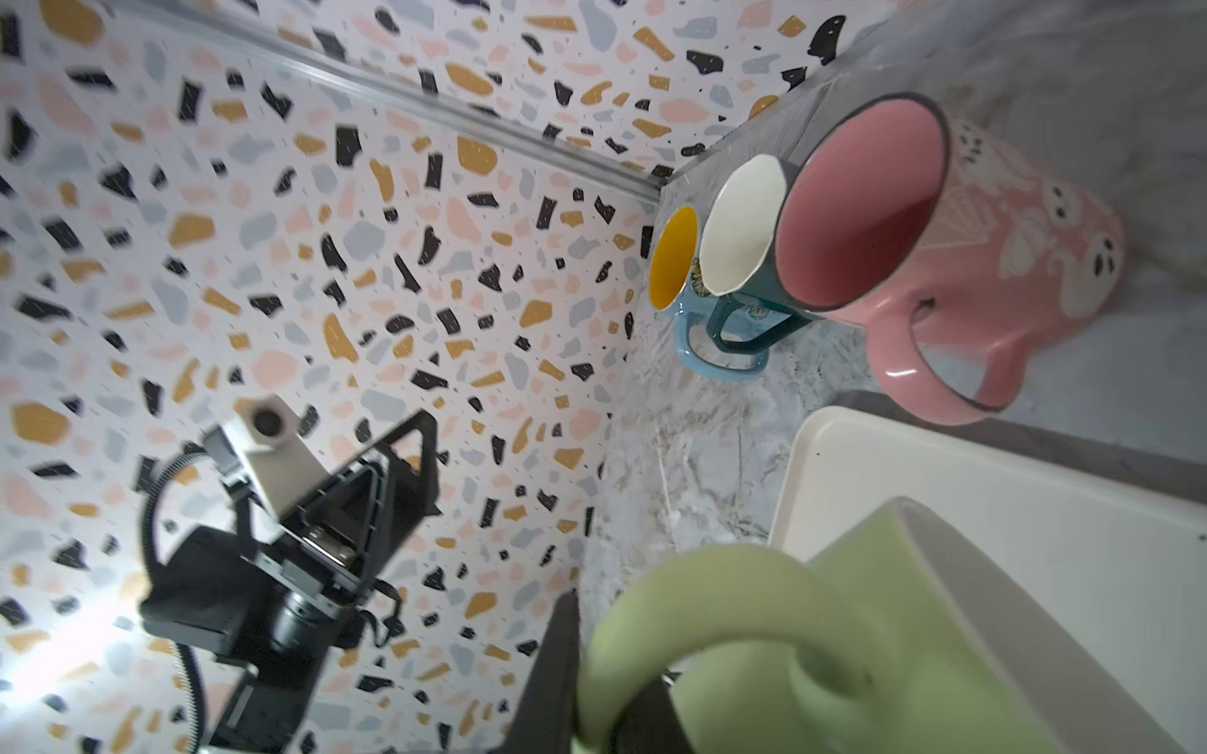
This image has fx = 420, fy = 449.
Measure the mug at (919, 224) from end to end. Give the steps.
Actual size ≈ 13.3 cm
Opposite edges: (827, 135), (1045, 346)
Apparent size = √((1045 - 827)² + (346 - 135)²) = 303 px
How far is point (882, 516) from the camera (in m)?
0.099
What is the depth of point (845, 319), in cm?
18.4
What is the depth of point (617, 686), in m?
0.063
